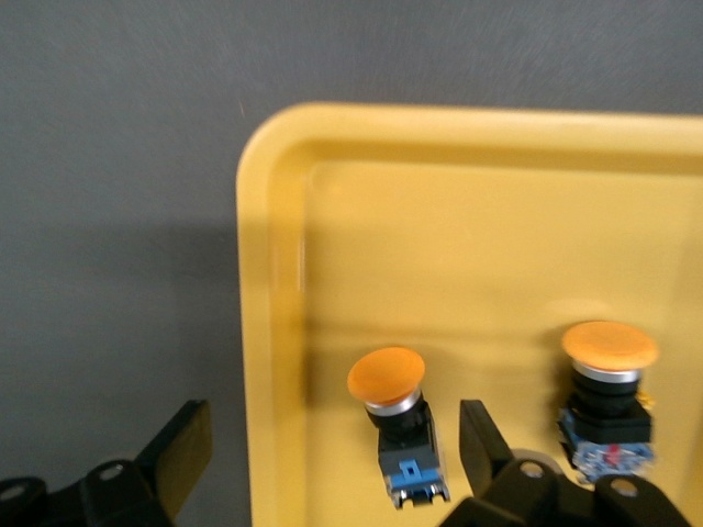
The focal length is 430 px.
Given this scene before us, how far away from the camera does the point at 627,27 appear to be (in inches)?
7.28

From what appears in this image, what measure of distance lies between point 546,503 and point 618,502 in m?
0.015

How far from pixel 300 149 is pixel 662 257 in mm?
184

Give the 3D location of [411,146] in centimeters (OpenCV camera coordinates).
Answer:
(2.5, -5.2, 18.7)

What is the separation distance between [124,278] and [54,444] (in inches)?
5.40

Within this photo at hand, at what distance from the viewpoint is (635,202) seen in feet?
0.666

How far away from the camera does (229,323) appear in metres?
0.244

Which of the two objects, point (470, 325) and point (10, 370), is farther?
point (10, 370)

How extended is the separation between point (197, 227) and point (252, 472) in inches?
5.40

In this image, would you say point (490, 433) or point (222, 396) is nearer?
point (490, 433)

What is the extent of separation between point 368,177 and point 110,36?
0.145 metres

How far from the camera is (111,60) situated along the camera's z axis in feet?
0.694

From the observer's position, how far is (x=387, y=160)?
206mm

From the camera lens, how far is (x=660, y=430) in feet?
0.770

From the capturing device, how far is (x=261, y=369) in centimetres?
21.4

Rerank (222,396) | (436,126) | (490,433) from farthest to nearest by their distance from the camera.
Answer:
(222,396)
(436,126)
(490,433)

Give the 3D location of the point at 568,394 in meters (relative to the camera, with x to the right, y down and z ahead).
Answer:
(0.118, 0.072, 0.234)

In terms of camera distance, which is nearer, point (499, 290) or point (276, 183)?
point (276, 183)

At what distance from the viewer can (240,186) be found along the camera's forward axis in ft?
0.614

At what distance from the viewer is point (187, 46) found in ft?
0.676

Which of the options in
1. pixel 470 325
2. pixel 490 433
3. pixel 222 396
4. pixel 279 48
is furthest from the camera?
pixel 222 396

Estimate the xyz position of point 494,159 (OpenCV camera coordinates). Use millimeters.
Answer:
(65, -49, 196)

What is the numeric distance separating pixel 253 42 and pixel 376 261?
123mm
